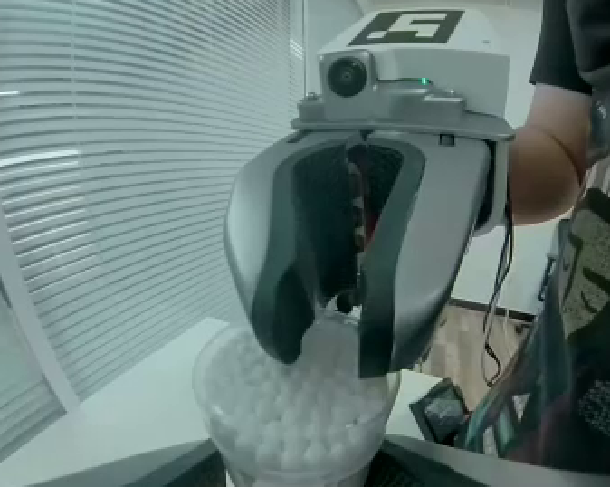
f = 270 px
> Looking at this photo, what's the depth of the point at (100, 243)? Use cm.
45.5
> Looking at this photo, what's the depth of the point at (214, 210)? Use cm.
74.9
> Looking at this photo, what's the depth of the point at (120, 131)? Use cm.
47.2
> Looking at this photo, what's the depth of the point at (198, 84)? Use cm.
63.3
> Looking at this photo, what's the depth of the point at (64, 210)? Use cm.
38.7
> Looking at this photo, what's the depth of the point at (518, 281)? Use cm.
213.6
